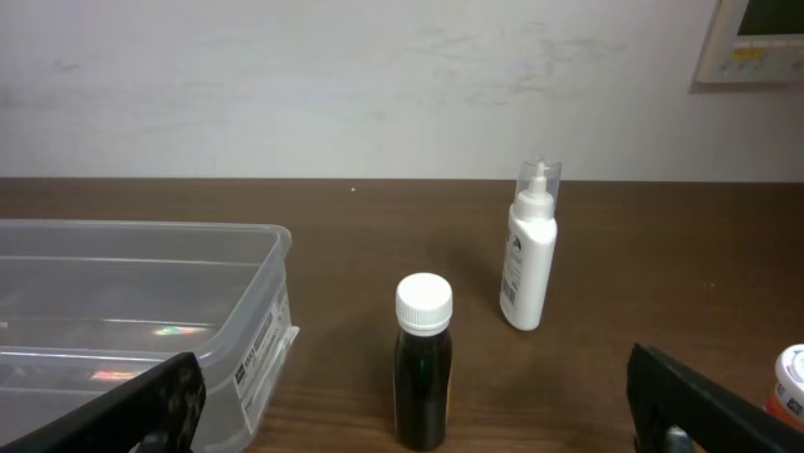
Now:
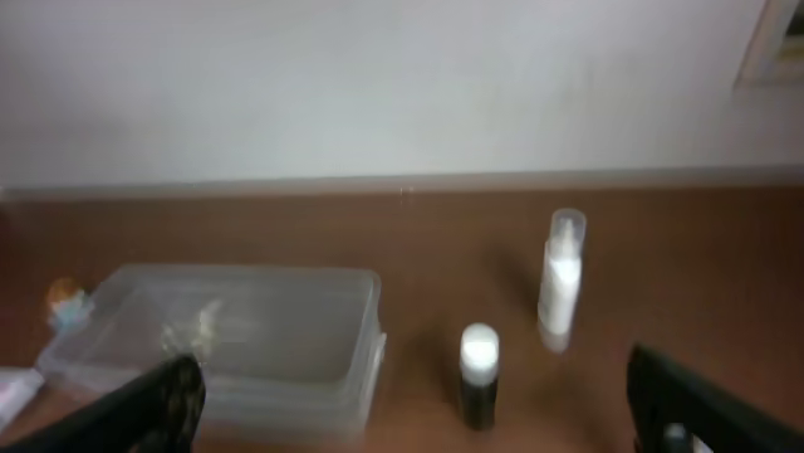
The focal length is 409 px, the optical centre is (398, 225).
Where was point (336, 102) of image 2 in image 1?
[270, 80]
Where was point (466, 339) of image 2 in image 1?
[406, 285]
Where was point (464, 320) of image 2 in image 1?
hidden
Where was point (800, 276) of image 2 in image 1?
[790, 272]
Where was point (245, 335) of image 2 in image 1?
[99, 330]
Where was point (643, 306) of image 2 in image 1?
[626, 300]
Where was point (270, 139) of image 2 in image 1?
[190, 121]
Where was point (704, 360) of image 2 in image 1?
[710, 358]
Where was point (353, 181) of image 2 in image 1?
[286, 179]
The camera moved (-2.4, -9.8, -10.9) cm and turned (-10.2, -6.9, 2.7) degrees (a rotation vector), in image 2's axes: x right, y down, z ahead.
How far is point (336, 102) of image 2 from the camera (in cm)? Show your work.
In image 1: (270, 80)
Lens distortion: small
Without the rotation = (270, 80) rotated by (10.2, 6.9, -2.7) degrees = (306, 4)
Parallax in y = 4 - 102 = -98 px
Pixels from centre = 4 - 225 = -221 px
Depth = (focal length · move down - pixels from centre · move ahead) / parallax = (409 · (-9.8) - (-221) · (-10.9)) / (-98) = (-4008.2 - 2408.9) / (-98) = -6417.1 / (-98) = 65.5 cm
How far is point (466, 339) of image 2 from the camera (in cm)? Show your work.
In image 1: (406, 285)
Lens distortion: small
Without the rotation = (406, 285) rotated by (10.2, 6.9, -2.7) degrees = (457, 210)
Parallax in y = 210 - 339 = -129 px
Pixels from centre = 210 - 225 = -15 px
Depth = (focal length · move down - pixels from centre · move ahead) / parallax = (409 · (-9.8) - (-15) · (-10.9)) / (-129) = (-4008.2 - 163.5) / (-129) = -4171.7 / (-129) = 32.3 cm
